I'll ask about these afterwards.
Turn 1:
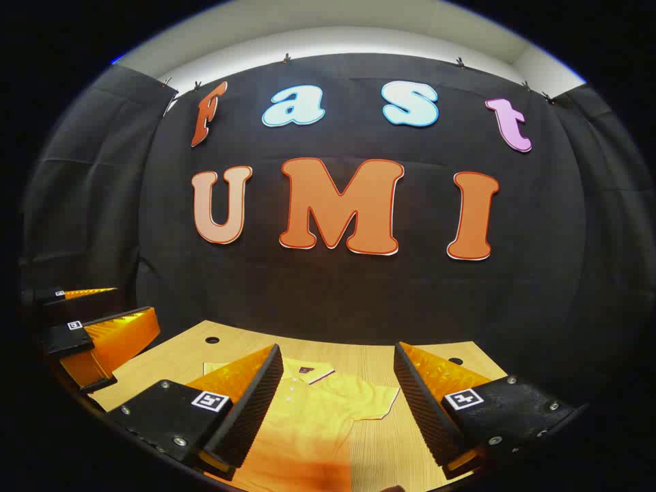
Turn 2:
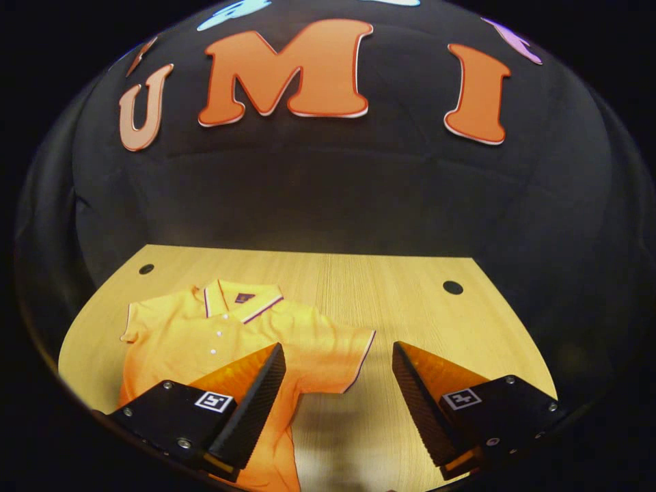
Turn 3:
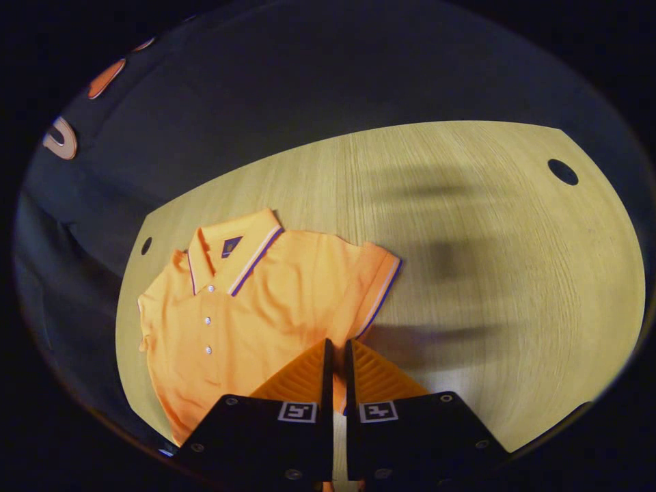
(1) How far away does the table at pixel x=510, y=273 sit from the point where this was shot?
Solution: 14.2 cm
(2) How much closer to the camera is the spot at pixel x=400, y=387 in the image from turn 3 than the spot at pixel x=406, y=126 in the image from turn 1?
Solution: 49.0 cm
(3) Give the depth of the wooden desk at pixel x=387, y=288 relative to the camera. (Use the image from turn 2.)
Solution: 45.7 cm
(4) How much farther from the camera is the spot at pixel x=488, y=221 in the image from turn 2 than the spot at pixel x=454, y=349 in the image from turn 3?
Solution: 33.3 cm
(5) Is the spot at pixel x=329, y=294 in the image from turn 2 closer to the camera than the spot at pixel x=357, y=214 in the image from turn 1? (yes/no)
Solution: yes
